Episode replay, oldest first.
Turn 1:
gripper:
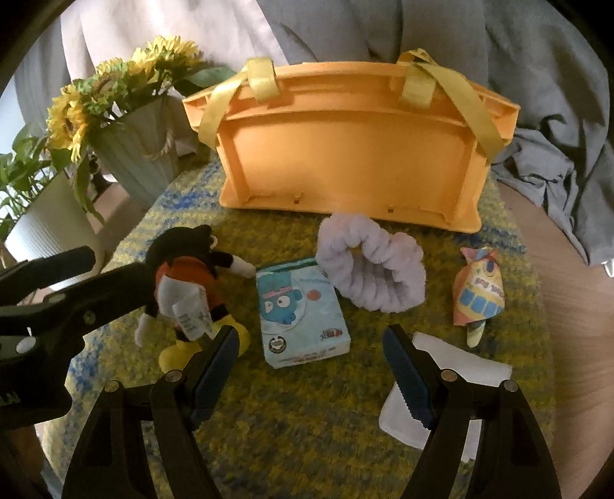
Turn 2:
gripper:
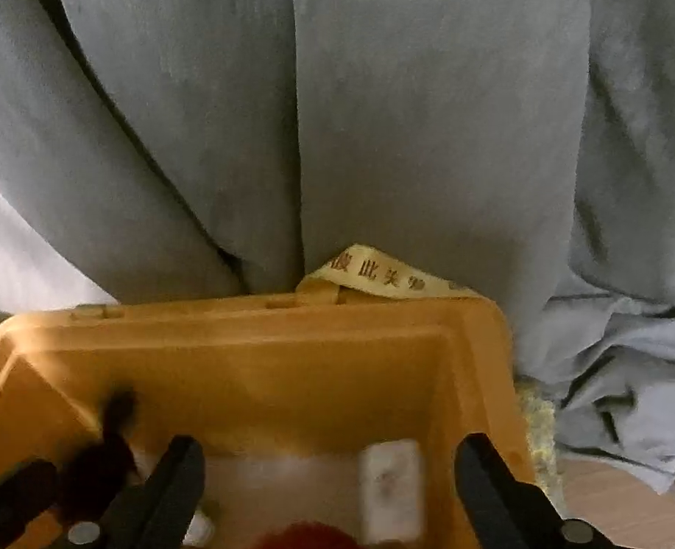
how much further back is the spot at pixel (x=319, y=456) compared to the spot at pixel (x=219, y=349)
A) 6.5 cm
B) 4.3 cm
A

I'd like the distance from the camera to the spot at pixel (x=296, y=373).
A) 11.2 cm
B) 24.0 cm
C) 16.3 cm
B

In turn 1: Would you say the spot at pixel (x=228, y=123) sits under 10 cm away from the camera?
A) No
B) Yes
A

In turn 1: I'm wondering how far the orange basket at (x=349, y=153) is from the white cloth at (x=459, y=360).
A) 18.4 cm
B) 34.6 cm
A

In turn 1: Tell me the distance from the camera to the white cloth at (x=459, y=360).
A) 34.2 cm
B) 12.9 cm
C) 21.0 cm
B

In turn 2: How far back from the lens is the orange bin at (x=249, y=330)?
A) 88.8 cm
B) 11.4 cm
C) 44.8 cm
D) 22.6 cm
D

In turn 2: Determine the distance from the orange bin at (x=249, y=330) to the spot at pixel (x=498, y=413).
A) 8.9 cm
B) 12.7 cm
B

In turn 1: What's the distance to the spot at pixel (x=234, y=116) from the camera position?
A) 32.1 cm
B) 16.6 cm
B

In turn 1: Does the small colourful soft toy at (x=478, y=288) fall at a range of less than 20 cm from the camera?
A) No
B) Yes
B

